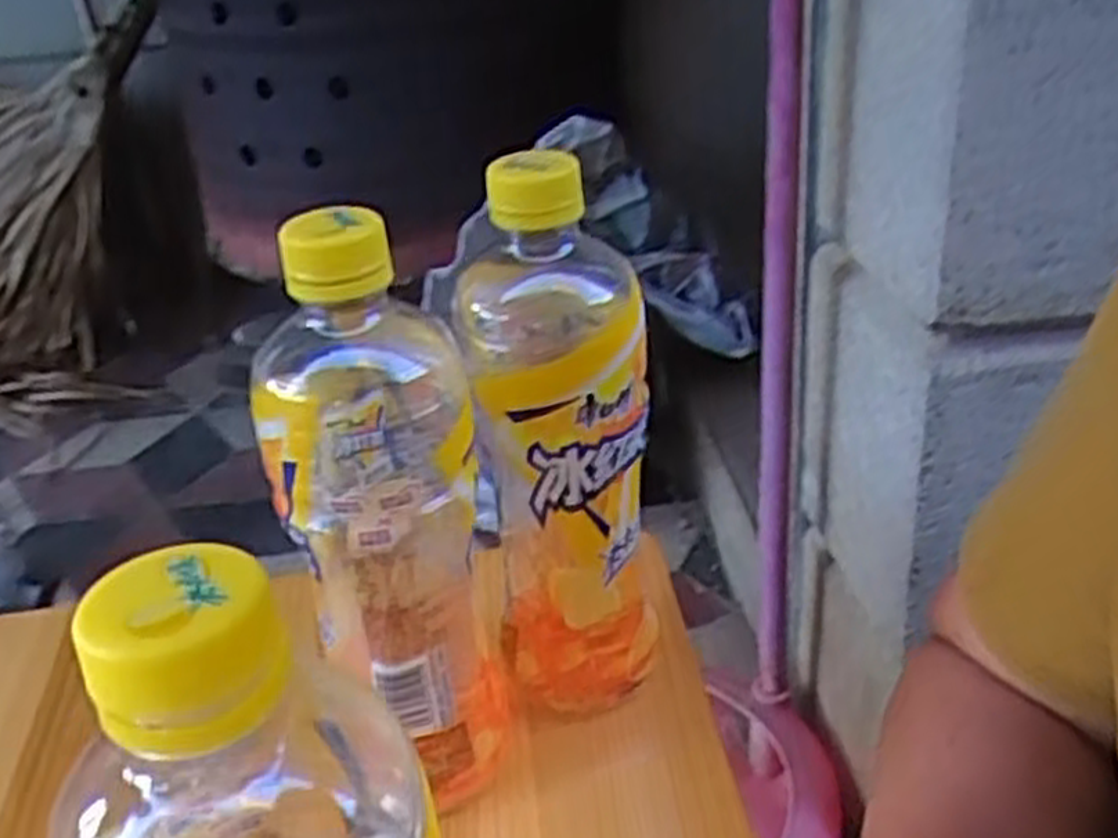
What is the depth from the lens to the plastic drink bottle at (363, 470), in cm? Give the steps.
Opposite edges: (317, 210), (451, 809)
True size across the view ≈ 20.3 cm
Size in pixels = √((451 - 317)² + (809 - 210)²) = 614 px
Focal length ≈ 1090 px
Depth = focal length · true size / size in pixels = 1090 · 20.3 / 614 = 36.0 cm
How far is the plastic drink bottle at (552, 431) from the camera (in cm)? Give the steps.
Opposite edges: (521, 151), (612, 705)
True size across the view ≈ 20.6 cm
Size in pixels = √((612 - 521)² + (705 - 151)²) = 561 px
Depth = focal length · true size / size in pixels = 1090 · 20.6 / 561 = 40.0 cm
